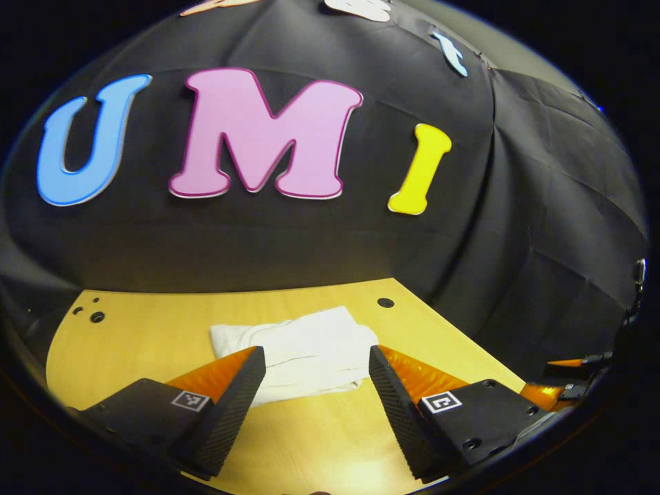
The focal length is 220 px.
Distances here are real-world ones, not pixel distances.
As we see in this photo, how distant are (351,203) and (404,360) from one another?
1.490 ft

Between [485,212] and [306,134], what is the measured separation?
2.280ft

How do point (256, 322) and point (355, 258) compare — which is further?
point (355, 258)

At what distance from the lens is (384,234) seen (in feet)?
2.047

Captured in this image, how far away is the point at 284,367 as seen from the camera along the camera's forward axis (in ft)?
1.216

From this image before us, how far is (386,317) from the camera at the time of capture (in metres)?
0.580

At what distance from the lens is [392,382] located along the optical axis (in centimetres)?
8.9

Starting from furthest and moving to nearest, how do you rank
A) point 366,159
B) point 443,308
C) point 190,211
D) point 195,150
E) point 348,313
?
point 443,308 → point 348,313 → point 366,159 → point 190,211 → point 195,150

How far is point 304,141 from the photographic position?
0.392 m

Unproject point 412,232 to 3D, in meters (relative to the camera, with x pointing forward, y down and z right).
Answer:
(0.660, -0.053, 0.262)

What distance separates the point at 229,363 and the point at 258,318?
1.417ft

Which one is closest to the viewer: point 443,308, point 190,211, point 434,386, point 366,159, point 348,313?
point 434,386

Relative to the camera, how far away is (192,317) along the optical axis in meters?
0.445

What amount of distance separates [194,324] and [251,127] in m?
0.509

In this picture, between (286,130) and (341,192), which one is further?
(341,192)

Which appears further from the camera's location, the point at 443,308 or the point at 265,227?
the point at 443,308

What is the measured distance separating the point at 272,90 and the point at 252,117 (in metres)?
0.076

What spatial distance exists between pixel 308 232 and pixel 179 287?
0.398 meters

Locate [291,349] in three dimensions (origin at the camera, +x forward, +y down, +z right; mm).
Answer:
(422, 249, -82)

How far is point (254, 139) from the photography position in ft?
1.156

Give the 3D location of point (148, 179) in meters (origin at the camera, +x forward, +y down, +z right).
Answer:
(0.300, -0.154, -0.350)

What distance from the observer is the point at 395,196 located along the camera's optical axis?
548 millimetres

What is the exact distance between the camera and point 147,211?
1.099 ft
